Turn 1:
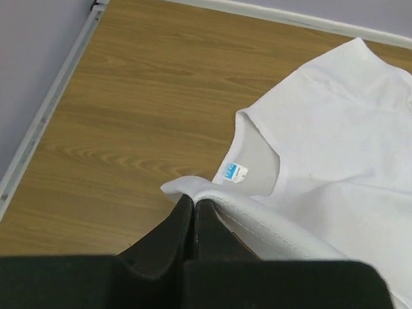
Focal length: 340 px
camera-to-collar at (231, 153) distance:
45.8cm.
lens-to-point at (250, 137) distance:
47.2cm.
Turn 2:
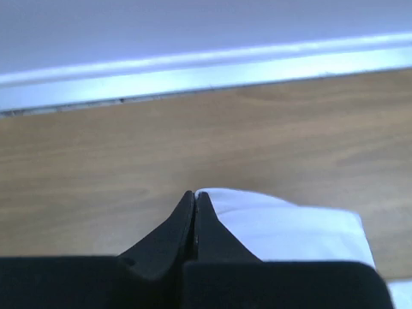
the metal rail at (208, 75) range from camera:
26.6cm.
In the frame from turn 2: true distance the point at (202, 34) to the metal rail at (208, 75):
3.5cm.
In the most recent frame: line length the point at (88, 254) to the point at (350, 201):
19.8cm.
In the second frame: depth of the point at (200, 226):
9.9cm.
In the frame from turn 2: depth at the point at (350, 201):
25.3cm.
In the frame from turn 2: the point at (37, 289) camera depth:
3.2cm.
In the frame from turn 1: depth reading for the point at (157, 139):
46.7cm.
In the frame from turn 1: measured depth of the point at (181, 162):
45.3cm.
